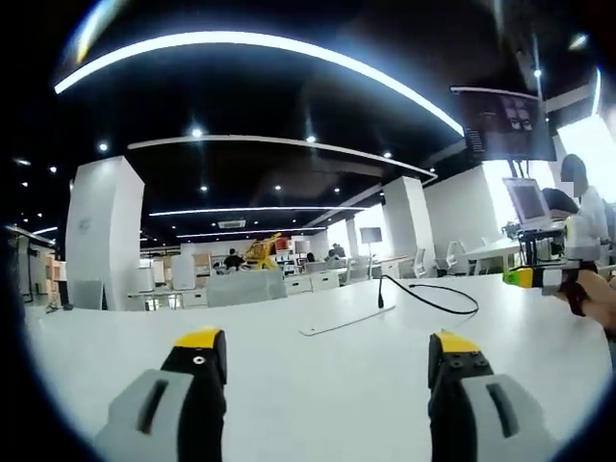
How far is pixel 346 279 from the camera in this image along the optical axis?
2.819m

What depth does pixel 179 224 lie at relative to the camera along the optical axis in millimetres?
5038

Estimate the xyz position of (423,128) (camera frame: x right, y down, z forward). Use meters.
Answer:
(1.765, -1.915, 2.930)

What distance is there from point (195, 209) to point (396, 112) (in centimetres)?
513.3

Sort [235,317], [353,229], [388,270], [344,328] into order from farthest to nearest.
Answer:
1. [353,229]
2. [388,270]
3. [235,317]
4. [344,328]

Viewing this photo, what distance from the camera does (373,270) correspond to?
3227 mm

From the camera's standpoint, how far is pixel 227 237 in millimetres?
6017

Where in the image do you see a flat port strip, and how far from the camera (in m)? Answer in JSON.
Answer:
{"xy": [335, 321], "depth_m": 0.530}

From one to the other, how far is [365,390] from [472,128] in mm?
969

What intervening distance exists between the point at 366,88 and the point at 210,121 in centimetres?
214.6

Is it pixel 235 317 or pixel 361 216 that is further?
pixel 361 216

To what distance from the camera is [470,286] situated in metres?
0.577

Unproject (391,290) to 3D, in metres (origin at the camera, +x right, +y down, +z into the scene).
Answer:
(0.301, 0.240, 0.862)

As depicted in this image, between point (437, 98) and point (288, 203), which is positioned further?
point (288, 203)

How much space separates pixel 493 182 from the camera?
3346mm

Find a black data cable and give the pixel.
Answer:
(434, 300)

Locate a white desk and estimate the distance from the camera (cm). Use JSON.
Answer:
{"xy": [319, 395], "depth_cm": 20.7}

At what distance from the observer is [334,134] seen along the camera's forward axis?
9.980 feet

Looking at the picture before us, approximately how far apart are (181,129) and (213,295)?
261.7cm

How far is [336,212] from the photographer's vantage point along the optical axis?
20.804ft
